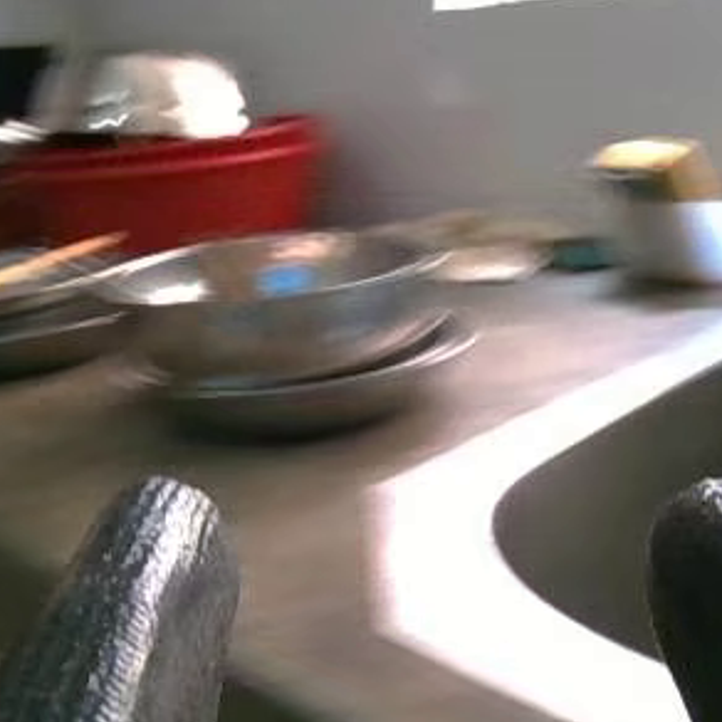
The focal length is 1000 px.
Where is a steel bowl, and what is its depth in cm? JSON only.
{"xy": [320, 302], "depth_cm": 38.6}
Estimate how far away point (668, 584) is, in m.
0.10
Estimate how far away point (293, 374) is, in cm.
40.2
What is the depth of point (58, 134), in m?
0.82
